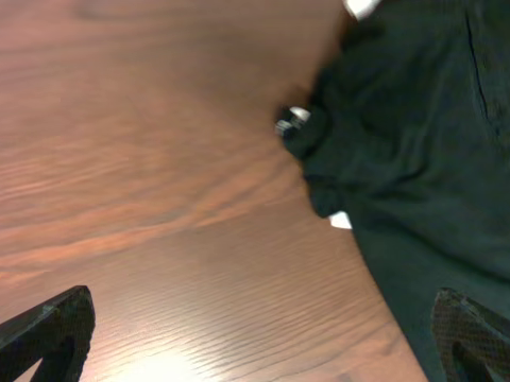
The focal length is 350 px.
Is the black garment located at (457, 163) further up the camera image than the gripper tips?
Yes.
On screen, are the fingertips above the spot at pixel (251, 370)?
Yes.
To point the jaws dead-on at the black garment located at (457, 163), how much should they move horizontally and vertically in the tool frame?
Move the gripper 207 millimetres right and 56 millimetres down.
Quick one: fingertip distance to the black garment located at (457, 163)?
Distance is 347 millimetres.
